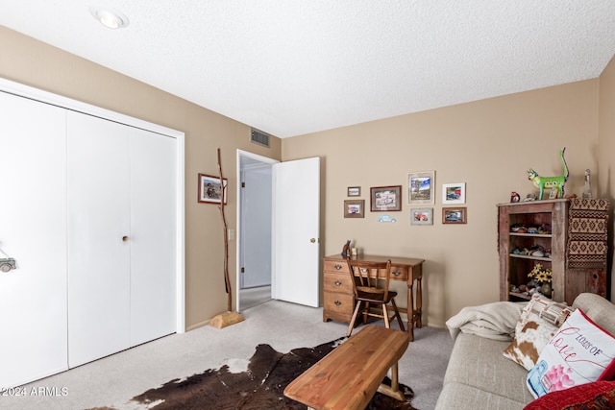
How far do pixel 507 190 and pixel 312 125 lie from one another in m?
2.47

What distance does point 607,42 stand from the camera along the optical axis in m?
2.09

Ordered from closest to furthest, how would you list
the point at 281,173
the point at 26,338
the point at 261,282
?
the point at 26,338, the point at 281,173, the point at 261,282

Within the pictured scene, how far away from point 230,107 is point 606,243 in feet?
12.2

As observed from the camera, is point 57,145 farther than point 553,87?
No

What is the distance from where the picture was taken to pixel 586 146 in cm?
265

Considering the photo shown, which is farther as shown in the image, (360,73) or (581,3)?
(360,73)

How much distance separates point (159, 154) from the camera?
9.71 feet

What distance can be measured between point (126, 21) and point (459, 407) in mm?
2916

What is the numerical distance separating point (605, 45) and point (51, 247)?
4.49 m

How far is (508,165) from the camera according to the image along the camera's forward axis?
9.75ft

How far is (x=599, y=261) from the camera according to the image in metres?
2.13

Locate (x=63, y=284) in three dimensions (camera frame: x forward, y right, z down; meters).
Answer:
(2.28, -1.95, 0.64)

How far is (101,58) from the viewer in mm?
2381

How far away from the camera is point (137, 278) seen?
9.08 ft

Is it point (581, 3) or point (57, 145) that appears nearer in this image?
point (581, 3)

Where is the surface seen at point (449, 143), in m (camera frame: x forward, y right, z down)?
(3.29, 1.64, -0.71)

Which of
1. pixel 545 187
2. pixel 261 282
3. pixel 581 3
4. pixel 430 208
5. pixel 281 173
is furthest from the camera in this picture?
pixel 261 282

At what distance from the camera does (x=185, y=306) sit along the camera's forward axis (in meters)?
3.13

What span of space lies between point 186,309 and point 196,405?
1.41 m

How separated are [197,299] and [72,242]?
1380 mm

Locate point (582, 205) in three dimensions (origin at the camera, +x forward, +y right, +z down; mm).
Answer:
(2162, 2086, 0)

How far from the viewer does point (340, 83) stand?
2777 millimetres
